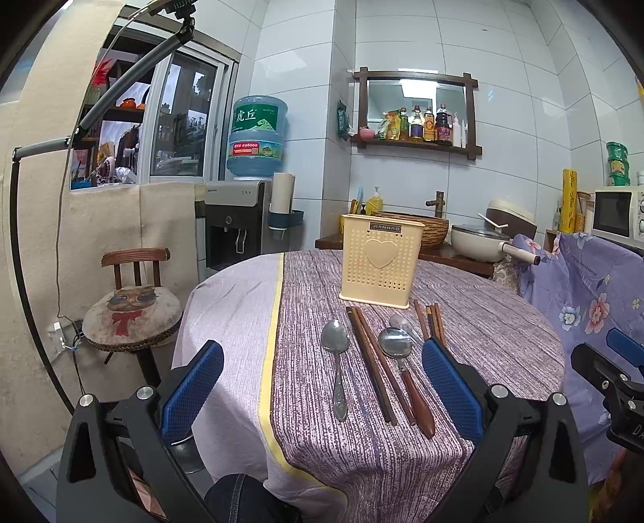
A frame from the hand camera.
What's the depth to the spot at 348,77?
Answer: Roughly 1136 mm
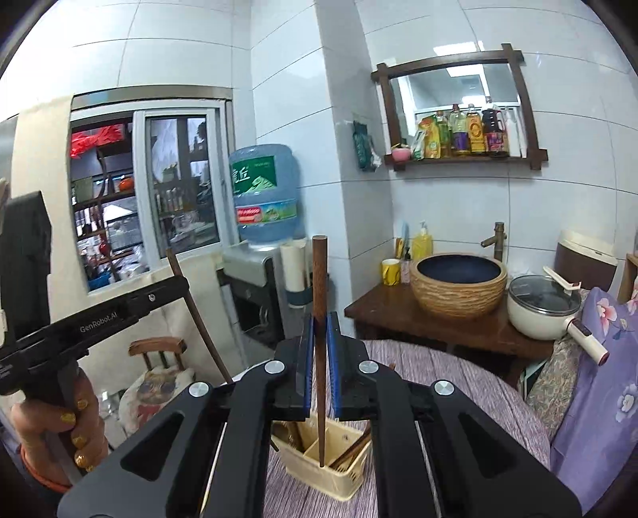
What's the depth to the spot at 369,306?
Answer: Roughly 925 mm
